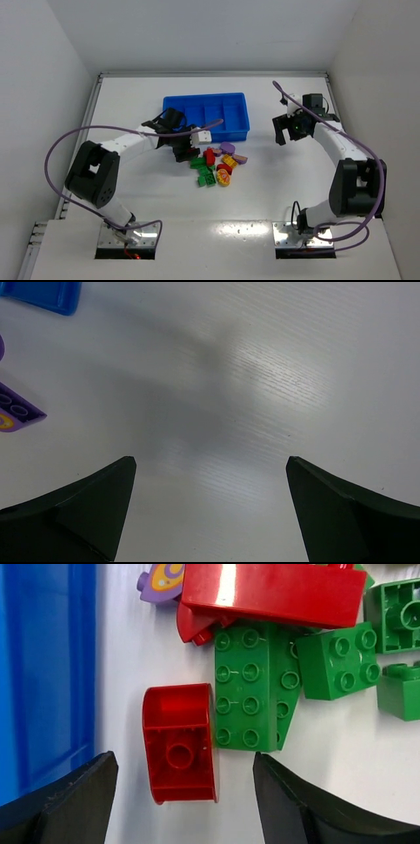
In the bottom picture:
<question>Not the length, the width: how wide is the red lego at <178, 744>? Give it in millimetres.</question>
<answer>32 millimetres</answer>
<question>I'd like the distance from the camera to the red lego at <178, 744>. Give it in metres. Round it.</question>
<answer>0.16 metres</answer>
